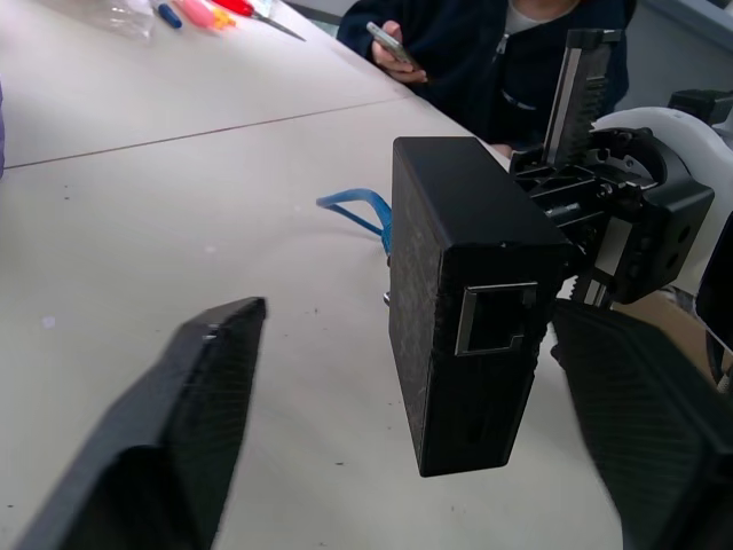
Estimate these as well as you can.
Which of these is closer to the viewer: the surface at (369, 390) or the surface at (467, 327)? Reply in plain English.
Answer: Between the surface at (369, 390) and the surface at (467, 327), the one closer to the camera is the surface at (467, 327).
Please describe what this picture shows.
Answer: A robotic gripper holds a black box with a rectangular port above a pale table, while a seated person holding a phone and a few small items are visible in the background.
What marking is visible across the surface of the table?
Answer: A thin, dark line runs across the pale tabletop.
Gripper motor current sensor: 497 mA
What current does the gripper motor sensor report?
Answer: 497 mA
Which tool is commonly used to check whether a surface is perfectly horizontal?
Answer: A spirit level
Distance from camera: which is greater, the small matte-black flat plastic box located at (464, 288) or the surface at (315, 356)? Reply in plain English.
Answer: Of the small matte-black flat plastic box located at (464, 288) and the surface at (315, 356), the one farther from the camera is the surface at (315, 356).
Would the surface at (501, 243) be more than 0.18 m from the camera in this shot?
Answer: no
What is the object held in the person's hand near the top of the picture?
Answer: The object in the person's hand is a mobile phone.
